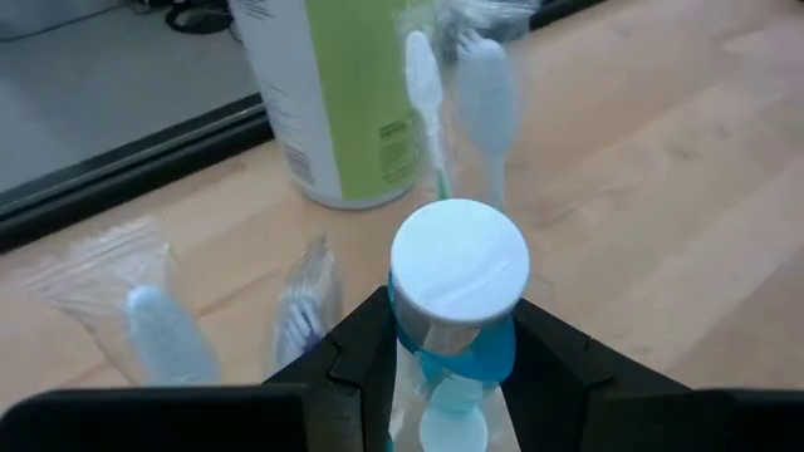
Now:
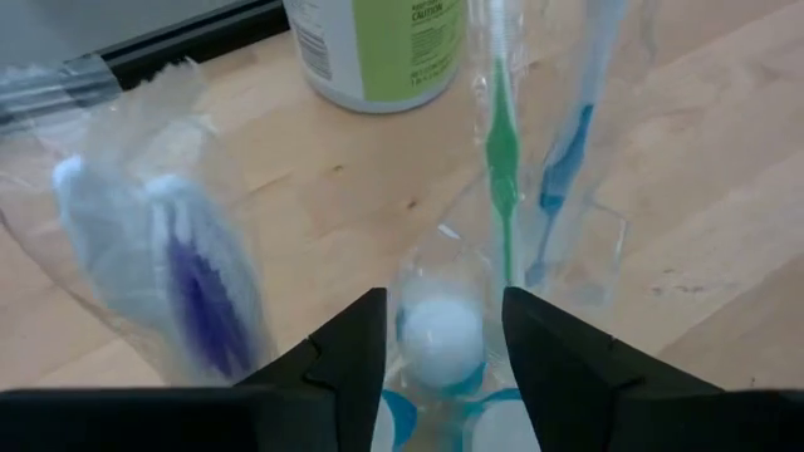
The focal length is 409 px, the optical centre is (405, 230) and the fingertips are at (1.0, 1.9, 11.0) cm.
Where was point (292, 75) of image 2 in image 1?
[279, 179]
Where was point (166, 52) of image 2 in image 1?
[169, 164]
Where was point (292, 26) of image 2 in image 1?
[279, 142]
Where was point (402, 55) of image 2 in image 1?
[374, 163]
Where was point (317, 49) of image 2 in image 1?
[301, 161]
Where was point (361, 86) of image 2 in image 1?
[339, 189]
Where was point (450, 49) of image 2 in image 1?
[413, 157]
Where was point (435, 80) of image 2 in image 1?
[403, 180]
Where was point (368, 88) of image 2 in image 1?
[346, 190]
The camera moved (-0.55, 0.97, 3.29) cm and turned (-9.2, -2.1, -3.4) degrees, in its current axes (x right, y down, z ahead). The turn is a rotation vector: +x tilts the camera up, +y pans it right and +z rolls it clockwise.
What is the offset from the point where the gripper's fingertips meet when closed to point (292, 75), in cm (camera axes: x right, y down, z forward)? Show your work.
Same point in image 1: (279, 179)
Lens distortion: small
Without the rotation = (279, 179) rotated by (9.2, 2.1, 3.4) degrees = (296, 104)
Disparity in y = 104 - 75 = 29 px
Pixels from centre = 104 - 230 = -126 px
Depth = (focal length × move down - pixels from centre × move ahead) / disparity = (409 × 0.97 - (-126) × 3.29) / 29 = (396.73 - (-414.54)) / 29 = 811.27 / 29 = 28.0 cm
Right of the camera = (x - centre x) × depth / focal length = (292 - 405) × 28.0 / 409 = -7.7 cm
Down from the camera = (y - centre y) × depth / focal length = (75 - 230) × 28.0 / 409 = -10.6 cm
Offset = (right, down, depth) - fingertips = (-7.7, -10.6, 28.0) - (1.0, 1.9, 11.0) = (-8.7, -12.5, 17.0) cm
Between the fingers? no
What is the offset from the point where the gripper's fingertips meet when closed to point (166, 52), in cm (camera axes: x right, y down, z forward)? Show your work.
Same point in image 1: (169, 164)
Lens distortion: small, but the point shifts too little to triangulate reliably
Estimated depth ≈ 26.3 cm
Right of the camera ≈ -15.6 cm
Down from the camera ≈ -11.6 cm
Offset = (right, down, depth) - fingertips = (-15.6, -11.6, 26.3) - (1.0, 1.9, 11.0) = (-16.6, -13.5, 15.3) cm
Between the fingers? no
